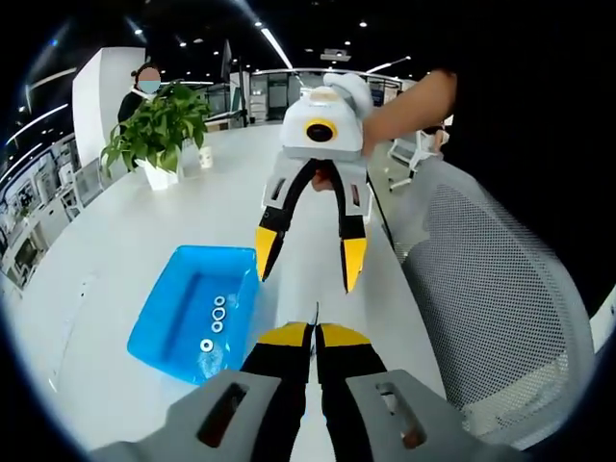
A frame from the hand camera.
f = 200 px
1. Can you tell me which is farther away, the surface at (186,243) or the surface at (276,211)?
surface at (186,243)
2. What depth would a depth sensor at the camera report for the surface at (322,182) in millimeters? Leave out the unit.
232
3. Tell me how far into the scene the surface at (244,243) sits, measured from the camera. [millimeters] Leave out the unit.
327
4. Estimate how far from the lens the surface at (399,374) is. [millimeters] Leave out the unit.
52
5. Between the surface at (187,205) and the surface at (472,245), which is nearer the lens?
surface at (472,245)
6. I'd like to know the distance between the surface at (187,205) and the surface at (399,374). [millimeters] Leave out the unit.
523
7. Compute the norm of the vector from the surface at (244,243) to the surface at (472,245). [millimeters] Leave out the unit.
344
